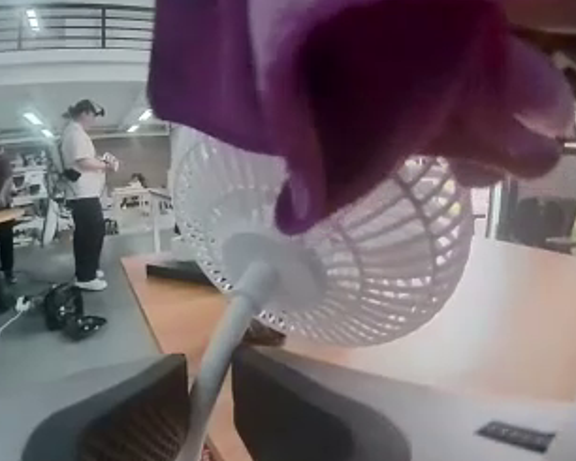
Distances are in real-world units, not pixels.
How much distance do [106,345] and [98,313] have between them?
417mm

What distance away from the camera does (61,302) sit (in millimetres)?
1371

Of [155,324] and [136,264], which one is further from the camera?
[136,264]

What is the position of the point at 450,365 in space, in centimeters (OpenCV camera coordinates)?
(20.8, 16.5, 33.6)

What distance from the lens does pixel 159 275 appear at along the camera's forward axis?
1.798 feet

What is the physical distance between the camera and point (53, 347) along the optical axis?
47.21 inches

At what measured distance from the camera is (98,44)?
2921 mm

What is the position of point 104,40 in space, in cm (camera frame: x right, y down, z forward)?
(-244.7, -275.0, 294.6)

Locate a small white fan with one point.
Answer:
(352, 254)

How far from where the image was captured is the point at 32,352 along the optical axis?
110.5 centimetres

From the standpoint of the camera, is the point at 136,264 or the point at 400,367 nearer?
the point at 400,367

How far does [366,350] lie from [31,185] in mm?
4454

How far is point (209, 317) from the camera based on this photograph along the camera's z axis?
0.427 meters

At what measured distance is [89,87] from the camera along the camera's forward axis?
3226mm

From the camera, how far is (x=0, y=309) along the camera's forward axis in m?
1.357

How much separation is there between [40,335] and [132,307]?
0.660 metres

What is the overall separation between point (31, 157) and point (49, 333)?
3109mm
